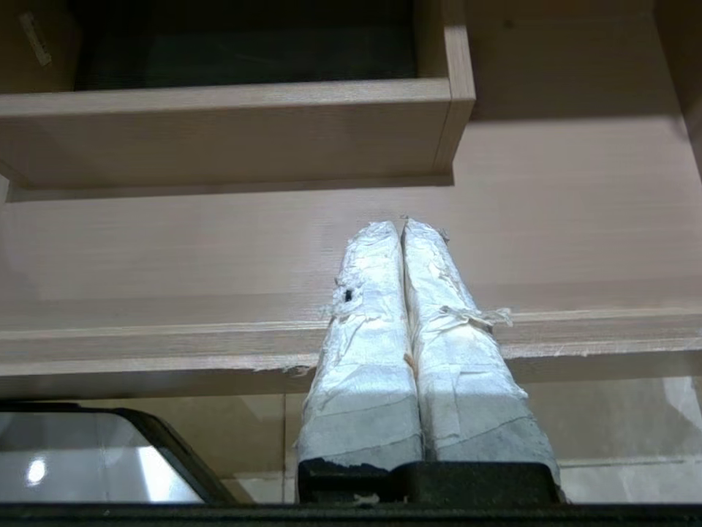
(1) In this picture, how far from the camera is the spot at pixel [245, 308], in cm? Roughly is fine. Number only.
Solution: 43
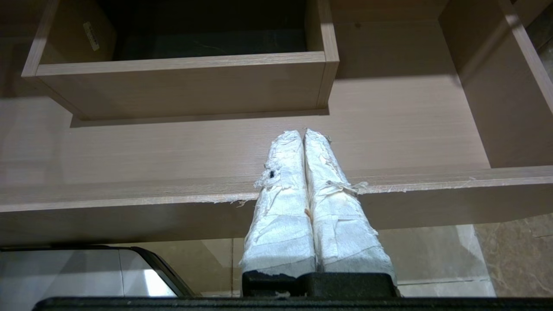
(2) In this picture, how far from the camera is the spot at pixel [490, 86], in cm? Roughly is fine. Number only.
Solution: 40
